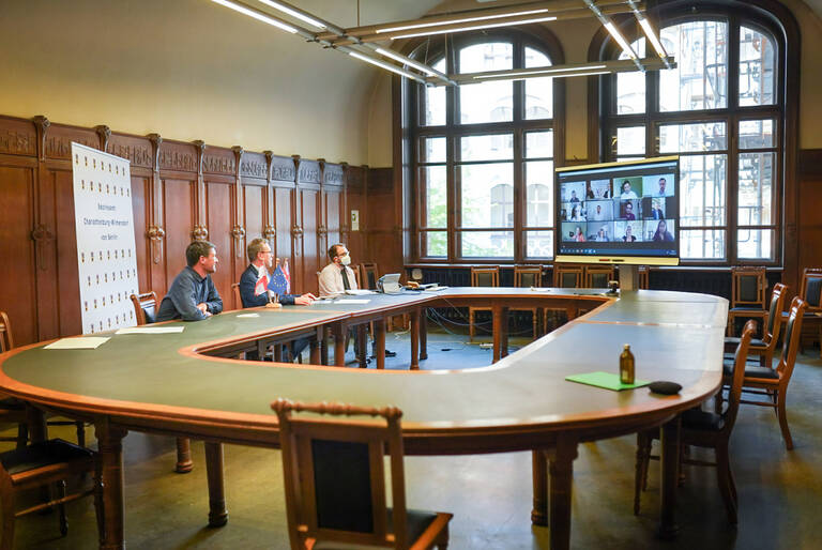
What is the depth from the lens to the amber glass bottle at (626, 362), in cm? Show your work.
Opposite edges: (627, 344), (627, 384)
True size across the view ≈ 15.4 cm
Size in the image = 384 − 344 = 40 px
Focal length ≈ 700 px
Distance = focal length × true size / size in the image = 700 × 15.4 / 40 = 269.5 cm
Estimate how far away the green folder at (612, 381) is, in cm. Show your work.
Opposite edges: (573, 375), (645, 387)
True size across the view ≈ 28.6 cm
Size in the image = √((645 − 573)² + (387 − 375)²) = 73 px
Distance = focal length × true size / size in the image = 700 × 28.6 / 73 = 274.2 cm
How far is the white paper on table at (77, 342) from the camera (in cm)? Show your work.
Opposite edges: (43, 348), (110, 338)
True size across the view ≈ 37.4 cm
Size in the image = √((110 − 43)² + (348 − 338)²) = 68 px
Distance = focal length × true size / size in the image = 700 × 37.4 / 68 = 385.0 cm
